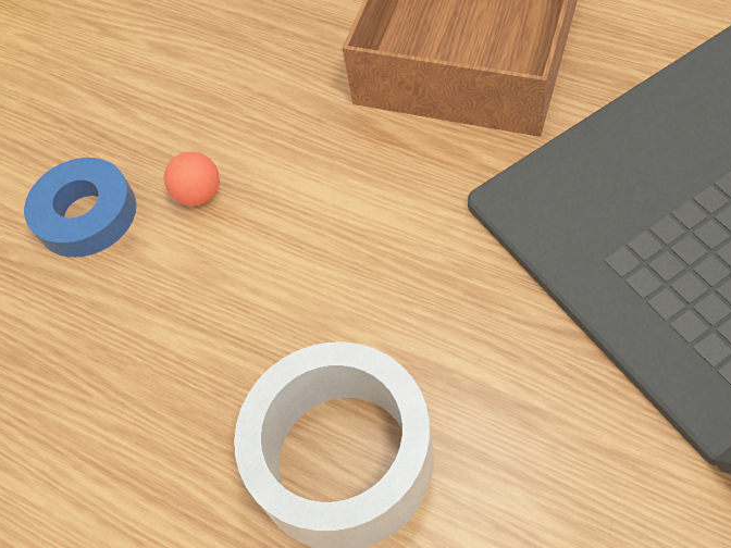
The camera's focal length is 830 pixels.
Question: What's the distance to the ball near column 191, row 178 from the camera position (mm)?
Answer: 561

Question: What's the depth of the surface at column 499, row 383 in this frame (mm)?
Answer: 497

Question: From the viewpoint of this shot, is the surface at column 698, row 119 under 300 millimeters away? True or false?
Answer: false

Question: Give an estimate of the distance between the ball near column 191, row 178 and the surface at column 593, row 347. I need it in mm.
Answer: 283

